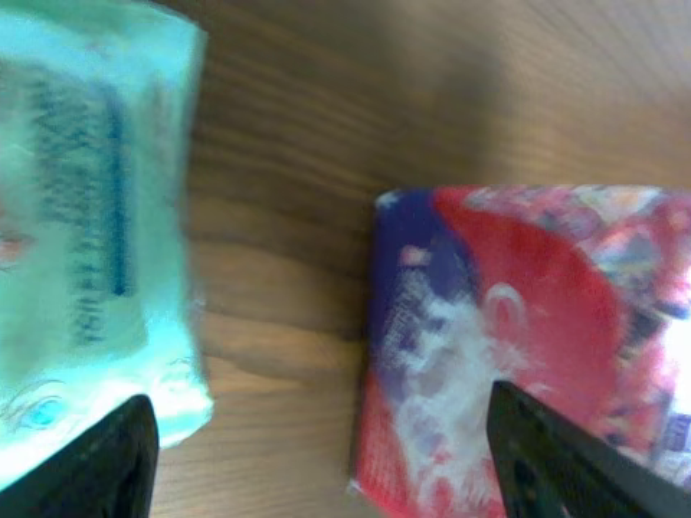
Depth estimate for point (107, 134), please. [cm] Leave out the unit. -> 10.0
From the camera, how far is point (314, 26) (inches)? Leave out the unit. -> 6.5
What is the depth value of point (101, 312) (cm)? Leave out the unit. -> 10.4
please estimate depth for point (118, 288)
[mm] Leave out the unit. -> 106
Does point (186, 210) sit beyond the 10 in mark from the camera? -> no
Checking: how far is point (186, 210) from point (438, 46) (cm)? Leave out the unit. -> 13.1
